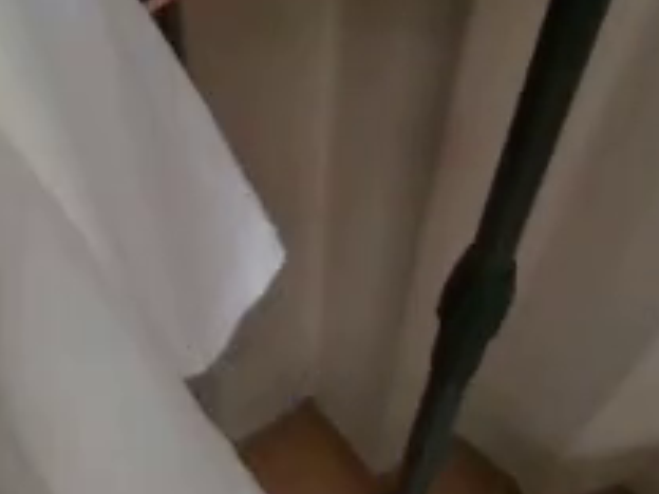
the surface at column 229, row 397 camera depth:
119.0 cm.
viewer distance to the surface at column 613, row 429:
112.1 cm.
farther from camera (the surface at column 647, row 112 vs the surface at column 280, row 353):
The surface at column 280, row 353.
the surface at column 559, row 381 camera depth:
105.6 cm.
